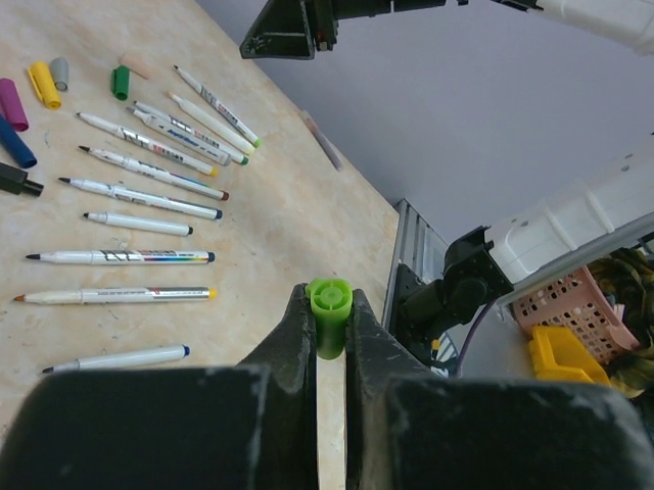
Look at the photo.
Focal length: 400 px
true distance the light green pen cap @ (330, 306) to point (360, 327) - 1.9 centimetres.
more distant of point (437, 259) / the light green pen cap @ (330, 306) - Point (437, 259).
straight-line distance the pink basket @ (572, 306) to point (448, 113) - 45.9 centimetres.
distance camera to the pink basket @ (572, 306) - 78.8 centimetres.
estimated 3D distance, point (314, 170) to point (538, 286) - 52.7 centimetres.
